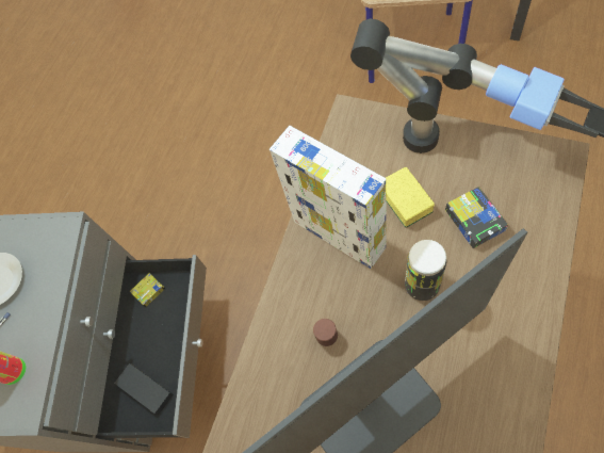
In the real scene, the cylinder at x=325, y=332 and the jar at x=425, y=270 are separated by 8.9 inches, point to point.
From where the picture was taken, the jar at x=425, y=270 is about 36.6 inches away.
In this image, the depth of the cylinder at x=325, y=332 is roughly 40.0 inches.
